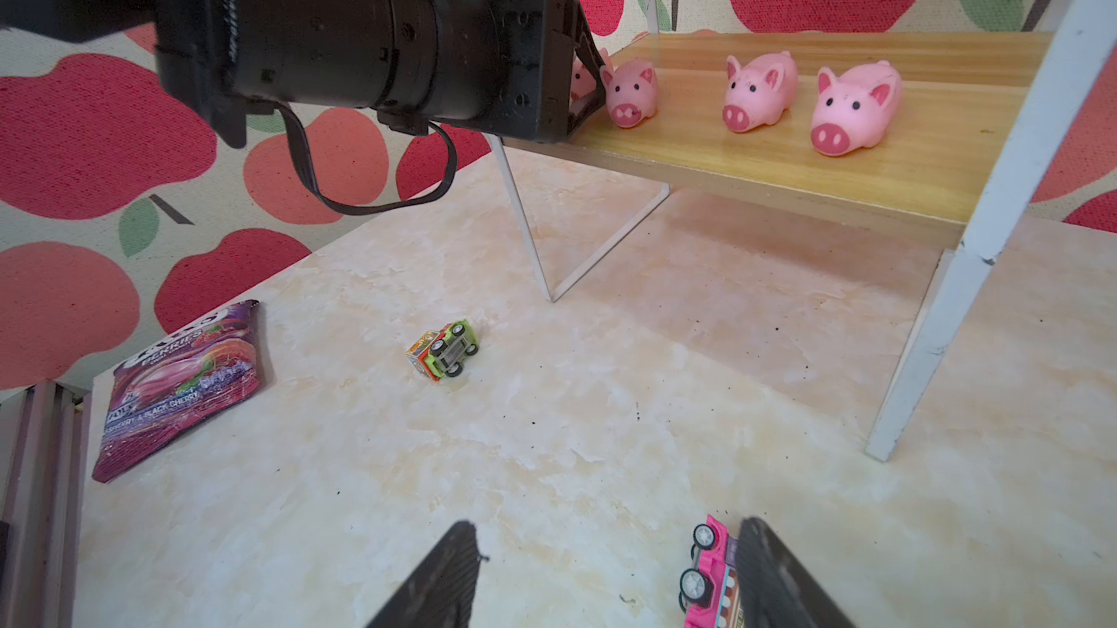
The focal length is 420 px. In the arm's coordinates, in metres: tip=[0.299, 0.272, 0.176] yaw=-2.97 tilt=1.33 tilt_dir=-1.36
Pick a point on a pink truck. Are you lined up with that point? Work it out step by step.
Pink truck: pixel (711, 607)
Spot straight below the gripper: below the image
Offset right in the image ≈ 0.027 m
Offset up in the image ≈ 0.026 m
Image right, in the arm's axes = (cos(yaw), sin(yaw)) = (cos(-2.97), sin(-2.97)) = (-0.985, -0.171)
Image up, in the arm's axes = (-sin(yaw), cos(yaw)) = (0.171, -0.985)
Move = offset right * image right + offset up * image up = 0.027 * (-0.985, -0.171) + 0.026 * (0.171, -0.985) = (-0.022, -0.030) m
New position = tip + move = (0.299, 0.272) + (-0.022, -0.030) = (0.277, 0.242) m
Distance to move = sqrt((-0.022)^2 + (-0.030)^2) = 0.037 m
Lined up (within 0.02 m)? 0.037 >= 0.02, so no
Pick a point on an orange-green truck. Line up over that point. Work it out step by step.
Orange-green truck: pixel (444, 350)
Spot straight below the gripper: below the image
Offset right in the image ≈ -0.163 m
Offset up in the image ≈ 0.209 m
Image right, in the arm's axes = (cos(yaw), sin(yaw)) = (cos(-2.97), sin(-2.97)) = (-0.985, -0.171)
Image up, in the arm's axes = (-sin(yaw), cos(yaw)) = (0.171, -0.985)
Move = offset right * image right + offset up * image up = -0.163 * (-0.985, -0.171) + 0.209 * (0.171, -0.985) = (0.196, -0.178) m
New position = tip + move = (0.299, 0.272) + (0.196, -0.178) = (0.495, 0.094) m
Distance to move = sqrt(0.196^2 + (-0.178)^2) = 0.265 m
Lined up to begin with (within 0.02 m)? 0.265 >= 0.02, so no
